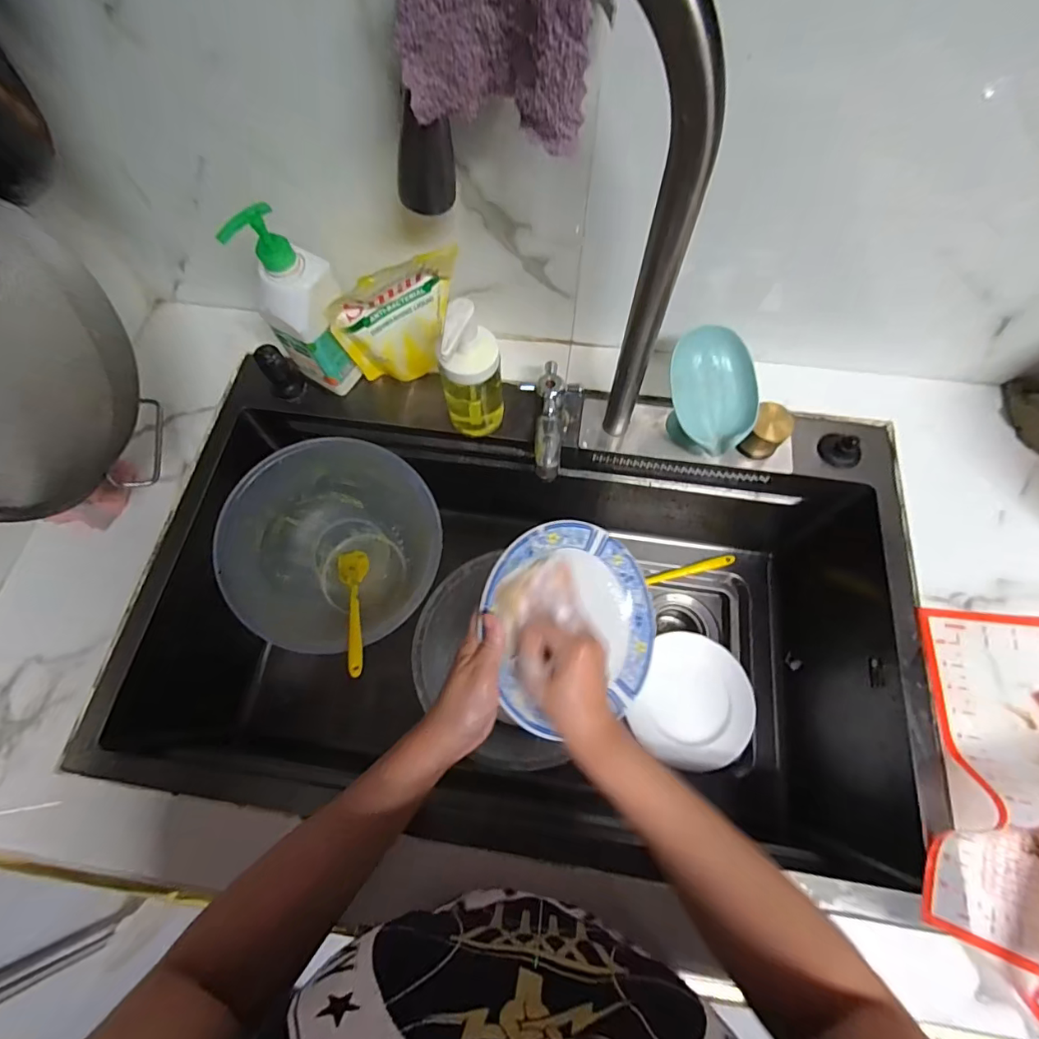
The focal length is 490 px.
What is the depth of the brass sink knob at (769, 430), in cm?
51.3
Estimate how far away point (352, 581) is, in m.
0.572
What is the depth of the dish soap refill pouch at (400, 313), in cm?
51.2
